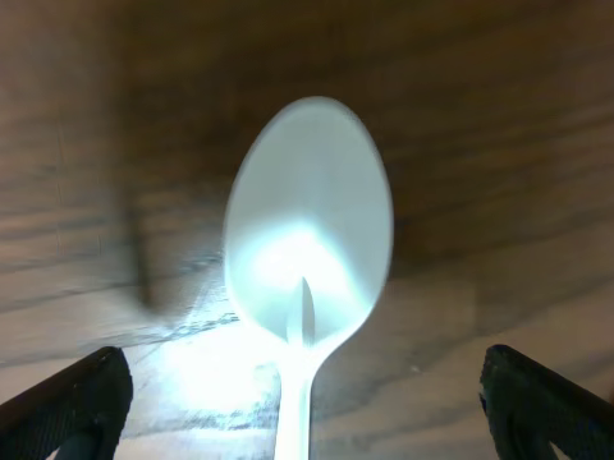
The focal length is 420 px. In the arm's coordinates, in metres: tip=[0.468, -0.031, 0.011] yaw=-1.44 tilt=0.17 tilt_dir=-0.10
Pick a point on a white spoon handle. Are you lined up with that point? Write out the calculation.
White spoon handle: at (294, 400)
Going straight down, the gripper lands at: (295, 353)
Gap right in the picture ≈ 0.000 m
Gap up in the picture ≈ -0.021 m
Picture right, in the arm's axes = (cos(yaw), sin(yaw)) = (cos(-1.44), sin(-1.44)) = (0.130, -0.991)
Picture up, in the arm's axes = (-sin(yaw), cos(yaw)) = (0.991, 0.130)
Move = gap right × picture right + gap up × picture up = 0.000 × (0.130, -0.991) + (-0.021) × (0.991, 0.130) = (-0.021, -0.003) m
New position = tip + move = (0.468, -0.031) + (-0.021, -0.003) = (0.447, -0.034) m
Length of the move = √((-0.021)² + (-0.003)²) = 0.021 m
Lined up (within 0.02 m)? 0.021 ≥ 0.02, so no
